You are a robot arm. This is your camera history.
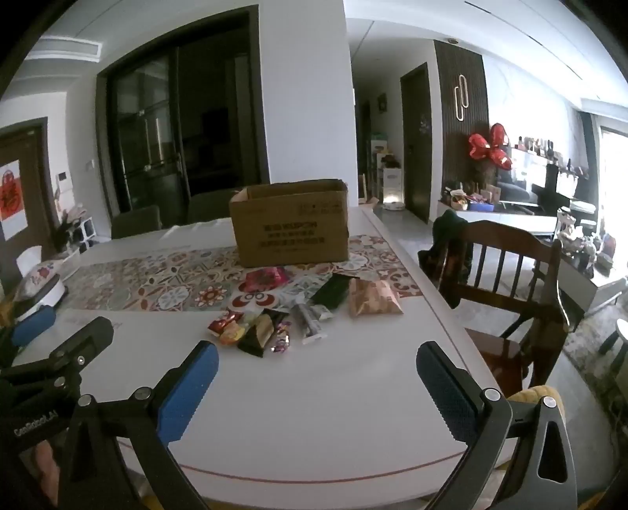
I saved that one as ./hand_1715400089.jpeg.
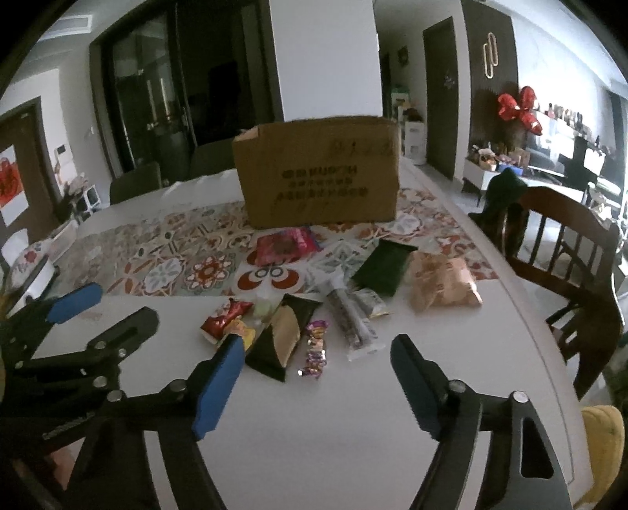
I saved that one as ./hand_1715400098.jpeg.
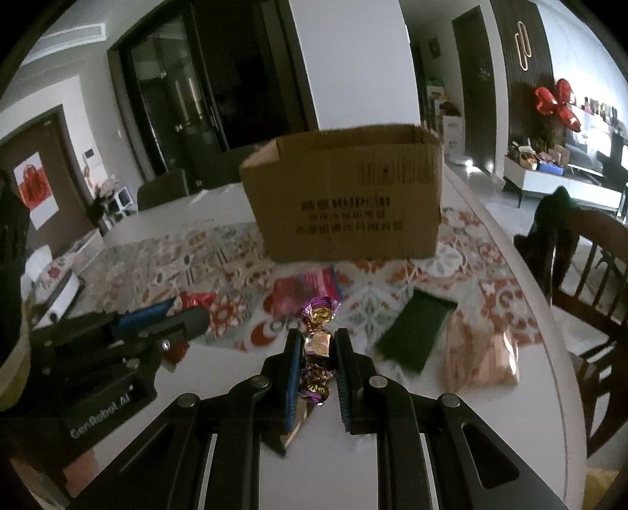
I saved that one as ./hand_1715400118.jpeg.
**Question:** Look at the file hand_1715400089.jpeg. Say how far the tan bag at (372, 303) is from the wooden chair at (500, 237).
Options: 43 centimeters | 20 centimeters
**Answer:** 43 centimeters

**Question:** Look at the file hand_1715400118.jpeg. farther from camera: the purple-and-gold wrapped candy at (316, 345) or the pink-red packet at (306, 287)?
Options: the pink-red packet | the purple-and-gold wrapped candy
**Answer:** the pink-red packet

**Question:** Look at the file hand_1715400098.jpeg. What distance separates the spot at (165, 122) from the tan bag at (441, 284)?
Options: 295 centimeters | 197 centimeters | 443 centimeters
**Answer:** 197 centimeters

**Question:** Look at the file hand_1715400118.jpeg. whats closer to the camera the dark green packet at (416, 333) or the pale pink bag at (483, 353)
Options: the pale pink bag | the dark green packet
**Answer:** the pale pink bag

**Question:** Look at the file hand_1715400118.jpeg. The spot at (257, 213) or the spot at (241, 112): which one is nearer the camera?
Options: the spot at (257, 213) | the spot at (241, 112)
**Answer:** the spot at (257, 213)

